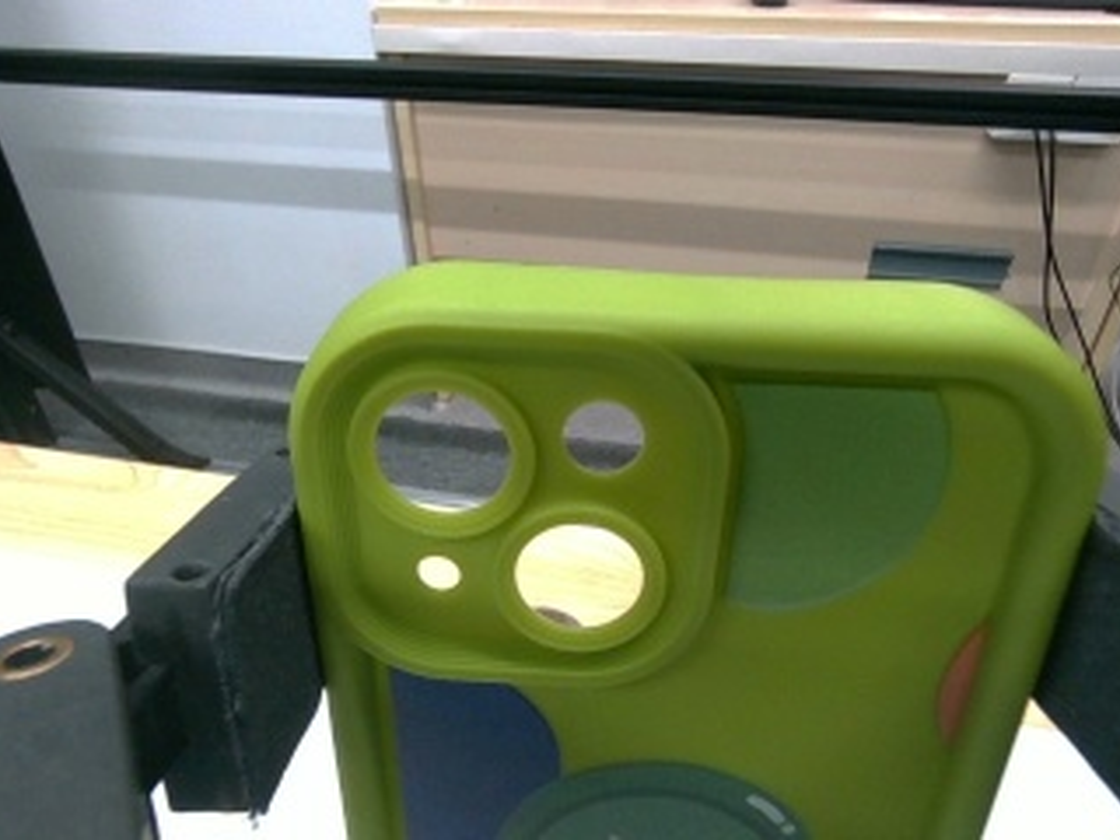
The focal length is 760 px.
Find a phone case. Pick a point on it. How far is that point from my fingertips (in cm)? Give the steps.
Where the fingertips would meet: pixel (649, 464), depth ≈ 11.2 cm
Phone case: pixel (701, 638), depth ≈ 7.4 cm
Ahead = object depth - fingertip depth = 7.4 - 11.2 = -3.8 cm
Right of the fingertips ≈ 0.2 cm
Down from the fingertips ≈ 1.5 cm
Total distance = √(ahead² + right² + down²) = √((-3.8)² + 0.2² + 1.5²) = 4.1 cm
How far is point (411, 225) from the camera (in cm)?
138.0
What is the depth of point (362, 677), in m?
0.080
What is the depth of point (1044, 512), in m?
0.066
